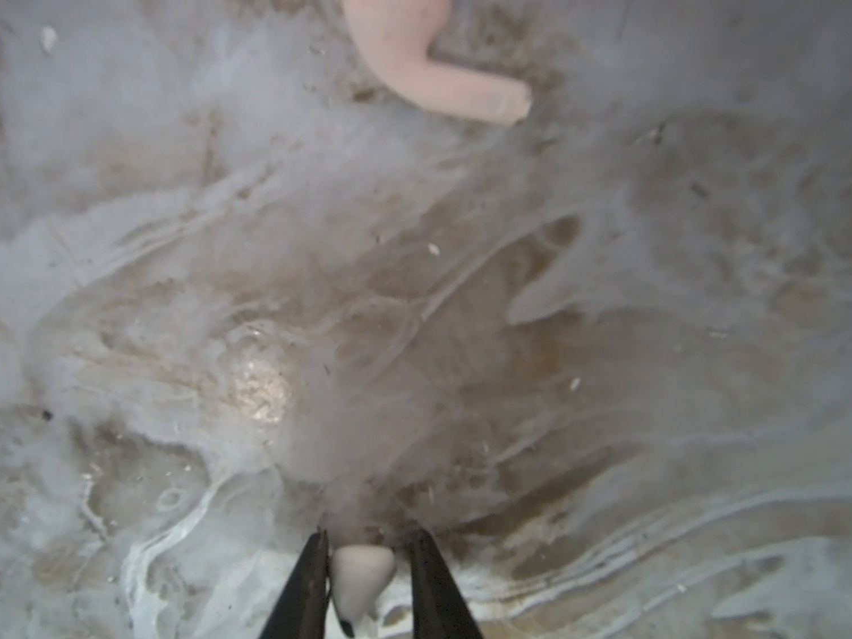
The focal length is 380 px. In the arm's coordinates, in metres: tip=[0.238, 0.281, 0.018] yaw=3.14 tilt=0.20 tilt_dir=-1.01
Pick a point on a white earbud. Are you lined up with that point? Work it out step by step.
White earbud: at (362, 579)
Going straight down, the gripper lands at: (365, 553)
Offset right in the picture ~ -0.001 m
Offset up in the picture ~ -0.004 m
Picture right, in the arm's axes = (cos(yaw), sin(yaw)) = (cos(3.14), sin(3.14)) = (-1.000, 0.002)
Picture up, in the arm's axes = (-sin(yaw), cos(yaw)) = (-0.002, -1.000)
Move = offset right * picture right + offset up * picture up = -0.001 * (-1.000, 0.002) + (-0.004) * (-0.002, -1.000) = (0.001, 0.004) m
Target = tip + move = (0.238, 0.281) + (0.001, 0.004) = (0.239, 0.285) m
Length of the move = sqrt(0.001**2 + 0.004**2) = 0.004 m
Lined up (within 0.02 m)? 0.004 < 0.02, so yes
